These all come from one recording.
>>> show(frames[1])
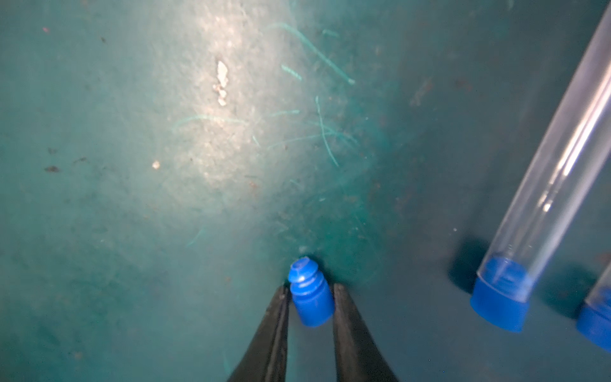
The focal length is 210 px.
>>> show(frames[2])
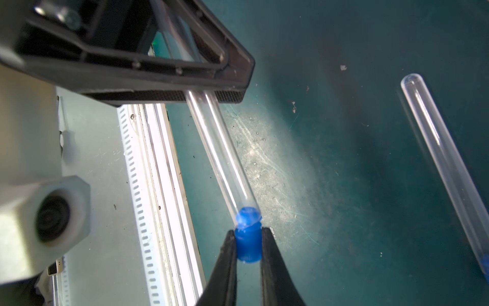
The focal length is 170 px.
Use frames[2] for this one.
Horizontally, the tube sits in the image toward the right.
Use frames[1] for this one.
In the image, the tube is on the right.
